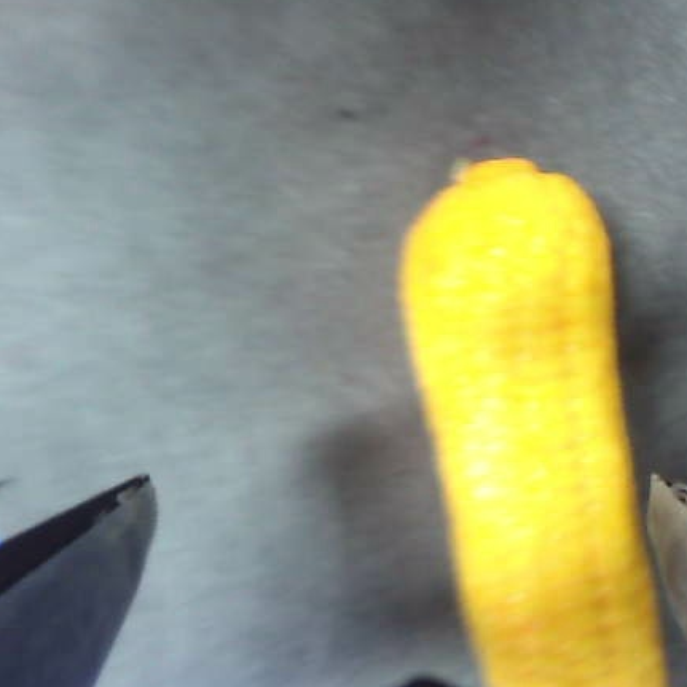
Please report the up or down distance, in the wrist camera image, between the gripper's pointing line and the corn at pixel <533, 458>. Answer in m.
Up: 0.007 m
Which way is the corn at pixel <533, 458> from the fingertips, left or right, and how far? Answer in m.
Right: 0.021 m
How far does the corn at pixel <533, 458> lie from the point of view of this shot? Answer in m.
Approximately 0.133 m
